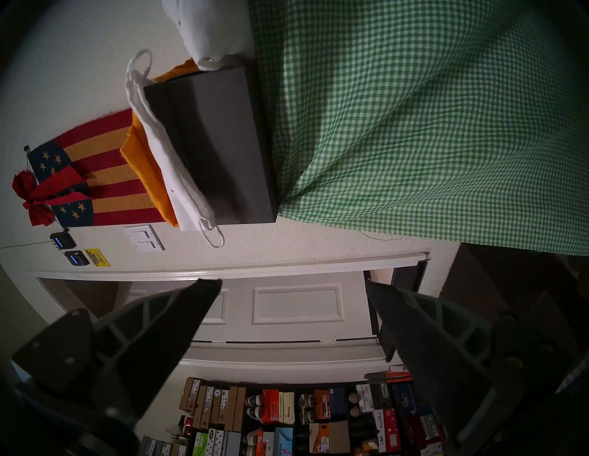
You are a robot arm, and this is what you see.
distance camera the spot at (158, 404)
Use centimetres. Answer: 152.0
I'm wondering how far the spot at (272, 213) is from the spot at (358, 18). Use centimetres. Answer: 20.7
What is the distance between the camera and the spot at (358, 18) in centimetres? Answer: 16.6
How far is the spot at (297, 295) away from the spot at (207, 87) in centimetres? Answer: 146.2
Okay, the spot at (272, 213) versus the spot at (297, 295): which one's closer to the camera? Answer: spot at (272, 213)
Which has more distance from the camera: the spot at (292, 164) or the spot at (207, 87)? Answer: spot at (292, 164)
